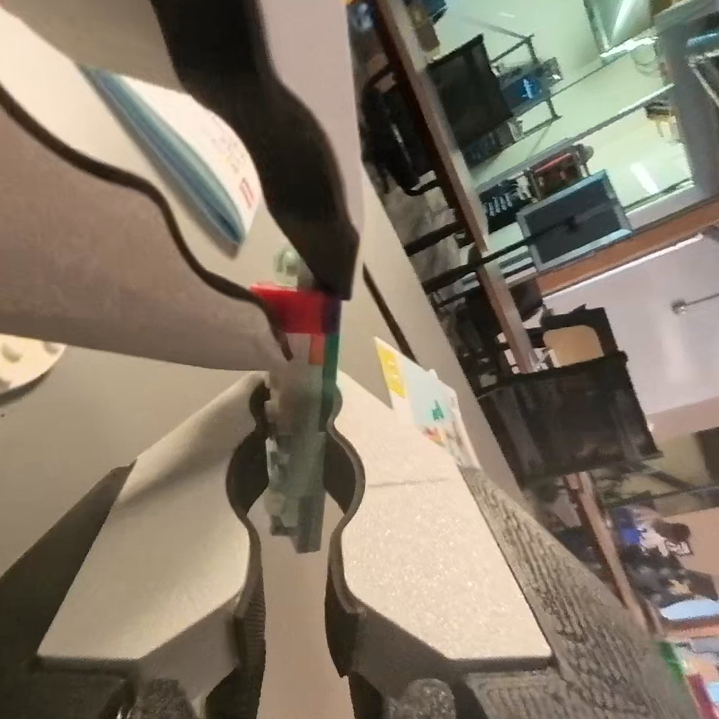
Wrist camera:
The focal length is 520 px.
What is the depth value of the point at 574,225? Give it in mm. 1989 millimeters
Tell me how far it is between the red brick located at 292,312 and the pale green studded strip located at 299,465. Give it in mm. 33 millimeters
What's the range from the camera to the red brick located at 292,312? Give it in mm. 102 millimeters
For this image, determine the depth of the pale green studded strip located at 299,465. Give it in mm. 110 millimeters
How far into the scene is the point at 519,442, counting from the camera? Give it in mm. 2168 millimeters
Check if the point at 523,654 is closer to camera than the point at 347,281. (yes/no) Yes
